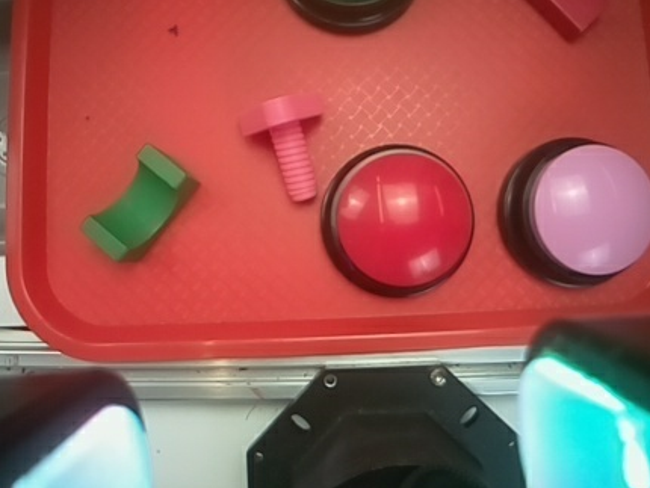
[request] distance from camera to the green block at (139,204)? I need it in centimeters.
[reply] 28.3 centimeters or so.
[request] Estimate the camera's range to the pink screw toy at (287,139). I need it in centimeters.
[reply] 27.9 centimeters, roughly.
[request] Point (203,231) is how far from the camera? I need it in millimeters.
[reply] About 301 millimeters.
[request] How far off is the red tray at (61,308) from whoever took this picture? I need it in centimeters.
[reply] I'd estimate 29.5 centimeters.
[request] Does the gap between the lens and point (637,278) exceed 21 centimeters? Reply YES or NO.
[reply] YES.
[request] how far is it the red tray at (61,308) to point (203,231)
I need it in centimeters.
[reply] The distance is about 9.6 centimeters.
